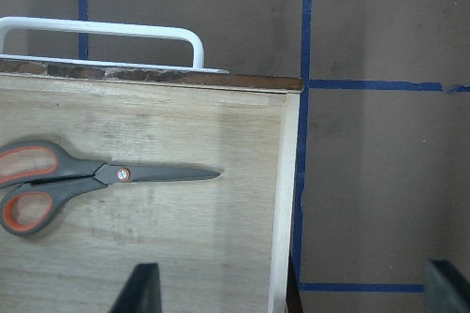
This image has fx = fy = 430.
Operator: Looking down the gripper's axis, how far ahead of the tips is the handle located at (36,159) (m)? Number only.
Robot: 0.205
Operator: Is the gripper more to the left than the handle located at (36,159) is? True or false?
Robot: false
